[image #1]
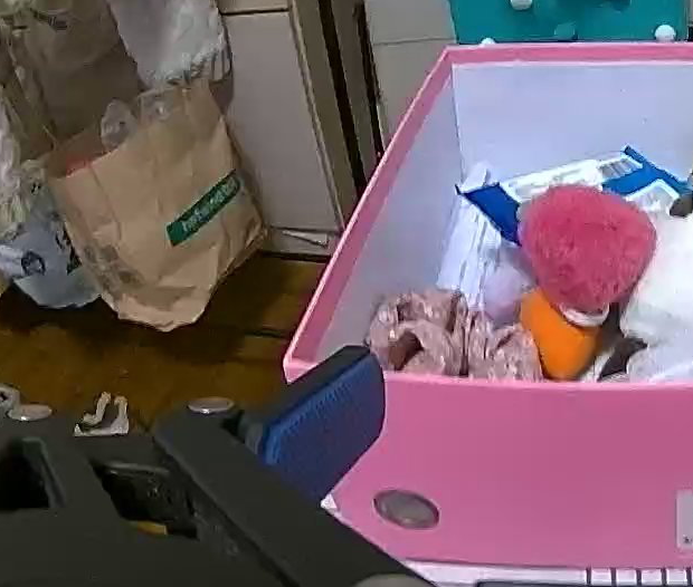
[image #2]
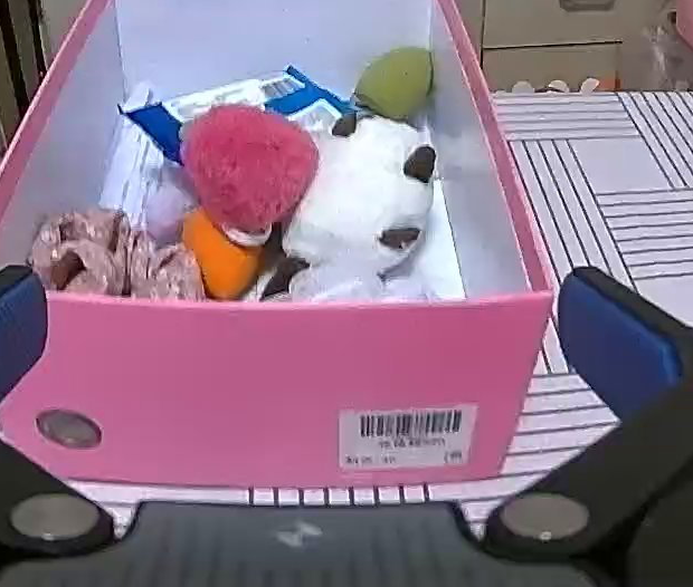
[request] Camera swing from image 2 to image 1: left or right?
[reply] left
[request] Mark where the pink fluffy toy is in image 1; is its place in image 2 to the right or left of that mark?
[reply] left
